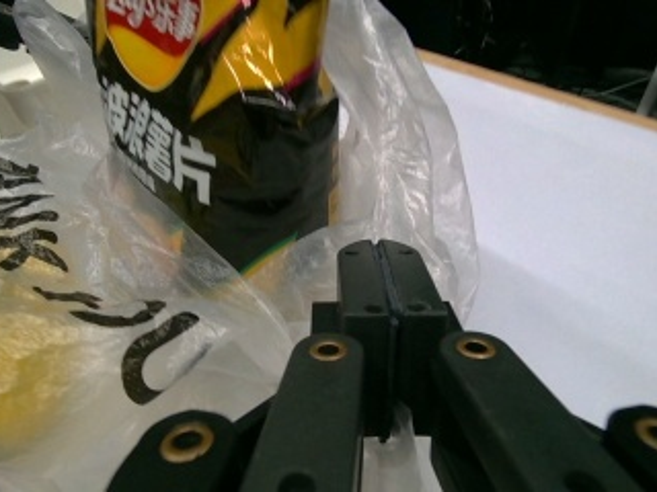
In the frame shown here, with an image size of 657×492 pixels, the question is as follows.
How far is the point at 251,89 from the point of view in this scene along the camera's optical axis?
123 millimetres

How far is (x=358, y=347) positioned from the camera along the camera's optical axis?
7.0 cm

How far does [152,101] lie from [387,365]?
12.9cm

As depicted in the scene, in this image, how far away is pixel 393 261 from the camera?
0.322 feet

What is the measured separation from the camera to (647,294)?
0.806ft

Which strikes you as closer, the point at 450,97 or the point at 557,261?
the point at 557,261

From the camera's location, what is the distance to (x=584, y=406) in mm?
203

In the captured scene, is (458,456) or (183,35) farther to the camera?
(183,35)

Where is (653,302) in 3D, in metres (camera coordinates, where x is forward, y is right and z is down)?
(0.242, 0.181, 0.031)

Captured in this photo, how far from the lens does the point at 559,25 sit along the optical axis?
66.25 inches

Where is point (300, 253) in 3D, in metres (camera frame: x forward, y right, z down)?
(0.169, -0.010, 0.003)

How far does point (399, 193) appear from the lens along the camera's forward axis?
6.74 inches

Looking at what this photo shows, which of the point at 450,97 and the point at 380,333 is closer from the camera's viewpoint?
the point at 380,333

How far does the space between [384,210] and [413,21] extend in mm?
1637

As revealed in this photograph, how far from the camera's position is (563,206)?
0.301 m

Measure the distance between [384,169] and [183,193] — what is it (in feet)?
0.252

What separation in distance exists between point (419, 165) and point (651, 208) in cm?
22.1
